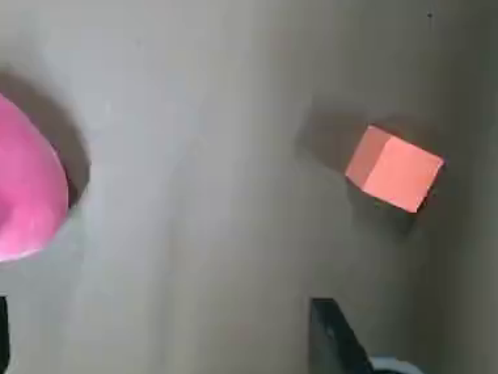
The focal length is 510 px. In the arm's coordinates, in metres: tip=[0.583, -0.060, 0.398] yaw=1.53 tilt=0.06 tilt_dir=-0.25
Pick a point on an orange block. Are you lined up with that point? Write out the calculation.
Orange block: pixel (388, 167)
Where the gripper would land: (191, 119)
Offset right in the image ~ 0.194 m
Offset up in the image ~ -0.038 m
Image right, in the arm's axes = (cos(yaw), sin(yaw)) = (cos(1.53), sin(1.53)) = (0.041, 0.999)
Image up, in the arm's axes = (-sin(yaw), cos(yaw)) = (-0.999, 0.041)
Move = offset right * image right + offset up * image up = 0.194 * (0.041, 0.999) + (-0.038) * (-0.999, 0.041) = (0.046, 0.192) m
Goal = tip + move = (0.583, -0.060) + (0.046, 0.192) = (0.629, 0.132) m
Length of the move = sqrt(0.046**2 + 0.192**2) = 0.197 m
Lined up (within 0.02 m)? 0.197 >= 0.02, so no
